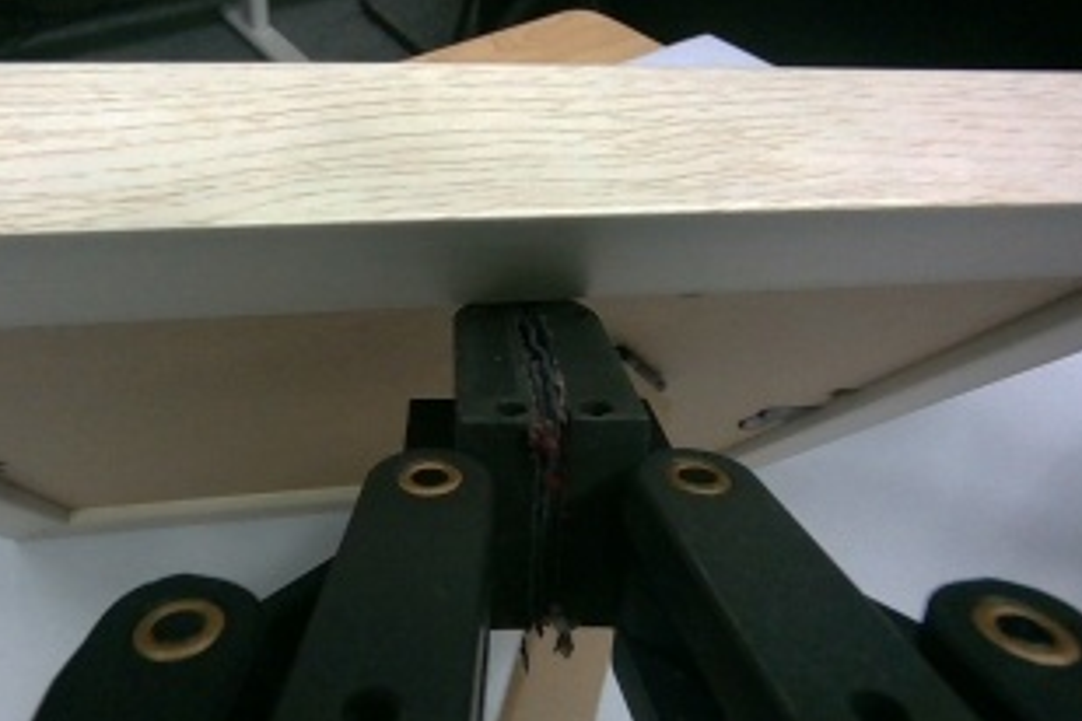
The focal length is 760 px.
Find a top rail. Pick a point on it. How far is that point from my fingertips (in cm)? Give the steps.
Where the fingertips would meet: at (512, 383), depth: about 11.4 cm
Top rail: at (407, 138), depth: about 8.2 cm
Ahead = object depth - fingertip depth = 8.2 - 11.4 = -3.2 cm
Right of the fingertips: about -1.4 cm
Down from the fingertips: about -2.9 cm
Total distance = sqrt(ahead^2 + right^2 + down^2) = sqrt((-3.2)^2 + (-1.4)^2 + (-2.9)^2) = 4.5 cm
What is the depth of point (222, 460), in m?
0.21
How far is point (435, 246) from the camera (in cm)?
8.2
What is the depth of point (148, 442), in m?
0.18
